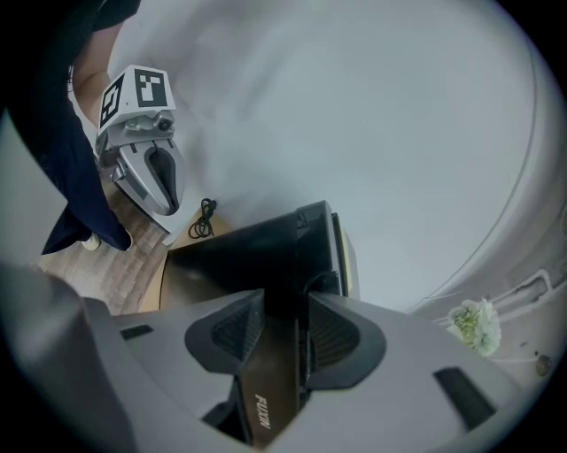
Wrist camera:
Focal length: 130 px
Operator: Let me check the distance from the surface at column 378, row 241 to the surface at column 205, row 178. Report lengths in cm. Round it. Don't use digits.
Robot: Seventy-eight centimetres
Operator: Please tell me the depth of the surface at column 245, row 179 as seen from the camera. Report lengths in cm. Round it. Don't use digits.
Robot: Forty-three centimetres
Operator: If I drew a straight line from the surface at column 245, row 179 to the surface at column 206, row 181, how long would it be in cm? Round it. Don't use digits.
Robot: Seventeen centimetres
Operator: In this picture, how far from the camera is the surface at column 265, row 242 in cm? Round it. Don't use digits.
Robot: Fourteen centimetres
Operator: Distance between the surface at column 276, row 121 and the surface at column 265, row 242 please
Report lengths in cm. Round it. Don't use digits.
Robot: Thirty-one centimetres
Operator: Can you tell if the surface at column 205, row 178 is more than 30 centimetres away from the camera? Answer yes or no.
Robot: Yes
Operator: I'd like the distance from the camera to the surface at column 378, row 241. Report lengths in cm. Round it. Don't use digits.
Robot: Fifty-four centimetres
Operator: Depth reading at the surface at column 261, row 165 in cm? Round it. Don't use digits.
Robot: Thirty-eight centimetres
